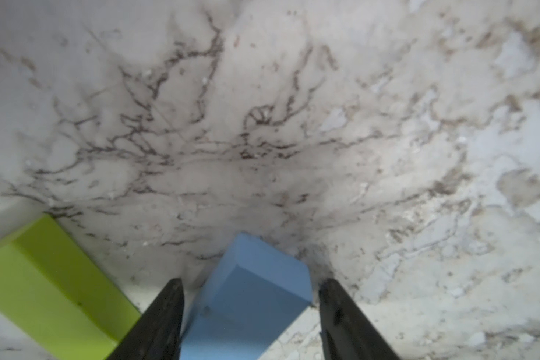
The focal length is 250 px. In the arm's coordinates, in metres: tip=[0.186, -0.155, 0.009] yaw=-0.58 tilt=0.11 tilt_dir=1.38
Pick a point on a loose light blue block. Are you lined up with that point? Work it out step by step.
Loose light blue block: at (249, 290)
Where the gripper would land: (250, 289)
Gap right in the image: about 0.001 m
Gap up in the image: about 0.015 m
Image right, in the arm's axes = (cos(yaw), sin(yaw)) = (cos(-0.58), sin(-0.58)) = (0.836, -0.548)
Image up, in the arm's axes = (-sin(yaw), cos(yaw)) = (0.548, 0.836)
Move = gap right * image right + gap up * image up = 0.001 * (0.836, -0.548) + 0.015 * (0.548, 0.836) = (0.009, 0.012) m
Target = tip + move = (0.186, -0.155) + (0.009, 0.012) = (0.195, -0.143) m
Length of the move = sqrt(0.009^2 + 0.012^2) = 0.015 m
Lined up (within 0.02 m)? 0.015 < 0.02, so yes
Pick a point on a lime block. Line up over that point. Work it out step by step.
Lime block: at (46, 288)
Where the gripper would land: (250, 289)
Gap right in the image: about -0.070 m
Gap up in the image: about 0.009 m
Image right, in the arm's axes = (cos(yaw), sin(yaw)) = (cos(-0.58), sin(-0.58)) = (0.836, -0.548)
Image up, in the arm's axes = (-sin(yaw), cos(yaw)) = (0.548, 0.836)
Move = gap right * image right + gap up * image up = -0.070 * (0.836, -0.548) + 0.009 * (0.548, 0.836) = (-0.054, 0.046) m
Target = tip + move = (0.186, -0.155) + (-0.054, 0.046) = (0.132, -0.109) m
Length of the move = sqrt((-0.054)^2 + 0.046^2) = 0.071 m
Lined up before moving (within 0.02 m)? 0.071 >= 0.02, so no
